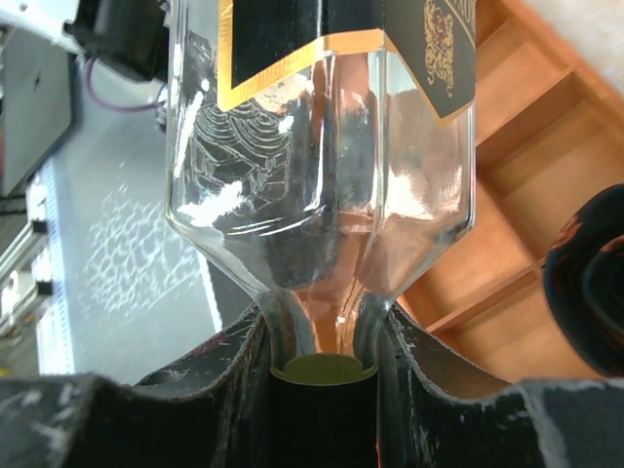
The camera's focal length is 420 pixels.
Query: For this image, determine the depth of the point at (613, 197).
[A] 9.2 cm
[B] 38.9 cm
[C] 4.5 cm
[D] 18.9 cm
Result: [D]
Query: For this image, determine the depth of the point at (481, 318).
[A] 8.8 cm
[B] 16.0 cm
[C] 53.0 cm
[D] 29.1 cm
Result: [D]
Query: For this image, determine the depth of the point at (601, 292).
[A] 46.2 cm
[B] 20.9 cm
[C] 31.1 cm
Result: [B]
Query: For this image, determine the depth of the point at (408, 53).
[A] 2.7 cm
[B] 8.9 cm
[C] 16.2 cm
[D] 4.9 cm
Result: [B]
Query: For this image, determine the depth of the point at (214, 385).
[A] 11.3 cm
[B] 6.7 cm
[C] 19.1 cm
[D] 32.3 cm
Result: [B]
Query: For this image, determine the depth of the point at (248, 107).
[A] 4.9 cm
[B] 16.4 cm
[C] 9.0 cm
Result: [C]
